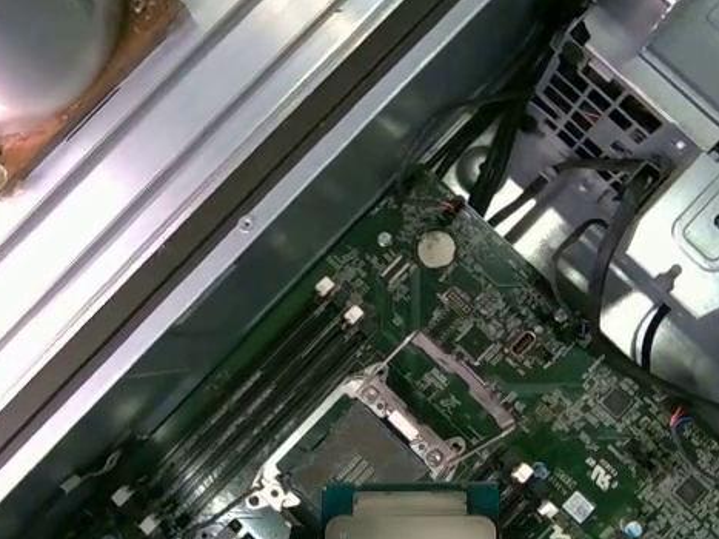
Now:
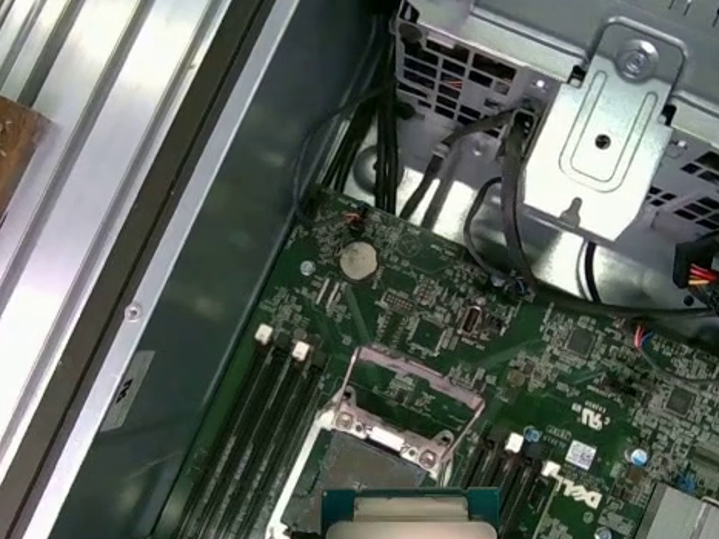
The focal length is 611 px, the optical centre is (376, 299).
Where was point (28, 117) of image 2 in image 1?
[172, 4]
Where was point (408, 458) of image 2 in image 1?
[416, 450]
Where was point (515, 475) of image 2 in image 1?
[510, 502]
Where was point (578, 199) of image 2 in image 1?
[678, 267]
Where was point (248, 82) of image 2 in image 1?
[429, 47]
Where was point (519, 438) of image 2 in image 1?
[529, 470]
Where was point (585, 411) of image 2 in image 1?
[597, 468]
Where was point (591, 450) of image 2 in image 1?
[590, 506]
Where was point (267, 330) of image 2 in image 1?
[328, 283]
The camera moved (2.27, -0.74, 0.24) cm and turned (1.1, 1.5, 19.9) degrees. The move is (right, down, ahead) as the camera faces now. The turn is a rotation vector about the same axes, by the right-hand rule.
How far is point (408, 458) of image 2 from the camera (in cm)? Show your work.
In image 1: (416, 450)
Lens distortion: small
Without the rotation = (416, 450) rotated by (-1.1, -1.5, -19.9) degrees = (452, 442)
Disparity in x = 452 - 408 = 44 px
Pixels from centre = 452 - 376 = 76 px
Depth = (focal length * move right - pixels from centre * move ahead) / disparity = (611 * 2.27 - 76 * 0.24) / 44 = (1386.97 - 18.24) / 44 = 1368.73 / 44 = 31.1 cm
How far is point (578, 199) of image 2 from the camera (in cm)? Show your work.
In image 1: (678, 267)
Lens distortion: small
Without the rotation = (678, 267) rotated by (-1.1, -1.5, -19.9) degrees = (632, 182)
Disparity in x = 632 - 578 = 54 px
Pixels from centre = 632 - 376 = 256 px
Depth = (focal length * move right - pixels from centre * move ahead) / disparity = (611 * 2.27 - 256 * 0.24) / 54 = (1386.97 - 61.44) / 54 = 1325.53 / 54 = 24.5 cm
